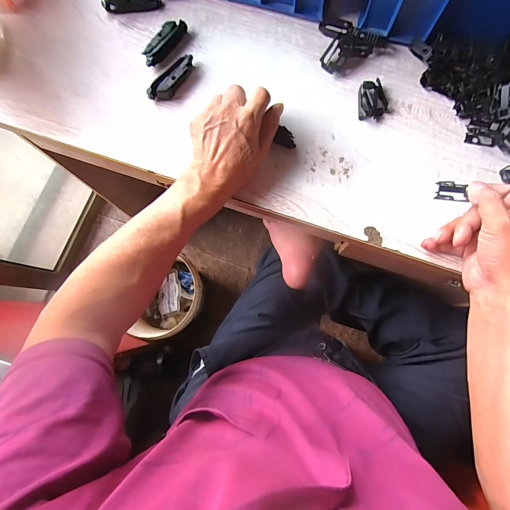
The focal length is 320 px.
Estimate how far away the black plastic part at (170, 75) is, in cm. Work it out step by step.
Opposite edges: (189, 54), (154, 100)
Actual size ~ 7.7 cm
Apparent size = sqrt((189 - 154)**2 + (100 - 54)**2) = 58 px
Distance from the camera = focal length * actual size / apparent size = 320 * 7.7 / 58 = 42.5 cm
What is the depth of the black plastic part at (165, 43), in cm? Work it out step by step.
Opposite edges: (182, 20), (147, 66)
Actual size ~ 7.9 cm
Apparent size = sqrt((182 - 147)**2 + (66 - 20)**2) = 58 px
Distance from the camera = focal length * actual size / apparent size = 320 * 7.9 / 58 = 43.6 cm
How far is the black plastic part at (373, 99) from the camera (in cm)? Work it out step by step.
Opposite edges: (377, 77), (377, 119)
Actual size ~ 5.5 cm
Apparent size = 119 - 77 = 42 px
Distance from the camera = focal length * actual size / apparent size = 320 * 5.5 / 42 = 41.9 cm
